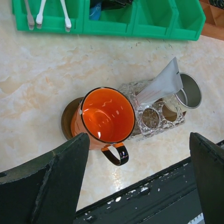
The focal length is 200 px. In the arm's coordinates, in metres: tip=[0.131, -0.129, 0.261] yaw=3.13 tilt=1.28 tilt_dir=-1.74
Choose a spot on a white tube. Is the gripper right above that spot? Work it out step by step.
White tube: pixel (162, 84)
Going straight down, the gripper lands at: (71, 168)
Error right in the picture ≈ 0.085 m
Error up in the picture ≈ 0.109 m
Picture right, in the arm's axes = (cos(yaw), sin(yaw)) = (cos(3.13), sin(3.13)) = (-1.000, 0.012)
Picture up, in the arm's axes = (-sin(yaw), cos(yaw)) = (-0.012, -1.000)
Move = error right × picture right + error up × picture up = 0.085 × (-1.000, 0.012) + 0.109 × (-0.012, -1.000) = (-0.086, -0.108) m
New position = tip + move = (0.131, -0.129) + (-0.086, -0.108) = (0.045, -0.237) m
Distance to move = √((-0.086)² + (-0.108)²) = 0.138 m
Lined up (within 0.02 m)? 0.138 ≥ 0.02, so no
